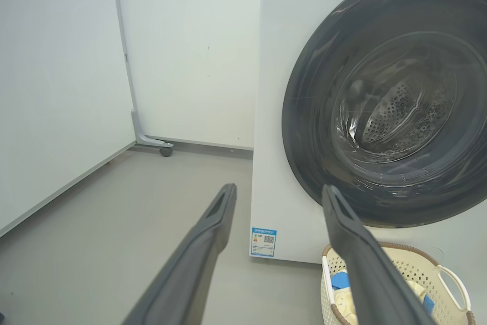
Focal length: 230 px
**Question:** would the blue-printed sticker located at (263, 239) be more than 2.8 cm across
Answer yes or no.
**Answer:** Yes.

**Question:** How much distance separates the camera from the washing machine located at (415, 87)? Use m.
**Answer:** Approximately 0.43 m.

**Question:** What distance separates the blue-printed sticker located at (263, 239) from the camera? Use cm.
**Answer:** It's roughly 58 cm from the lens.

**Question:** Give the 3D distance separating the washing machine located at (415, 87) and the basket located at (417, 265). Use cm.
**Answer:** My estimate is 42 cm.

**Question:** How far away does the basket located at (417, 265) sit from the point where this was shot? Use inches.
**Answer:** 21 in from the camera.

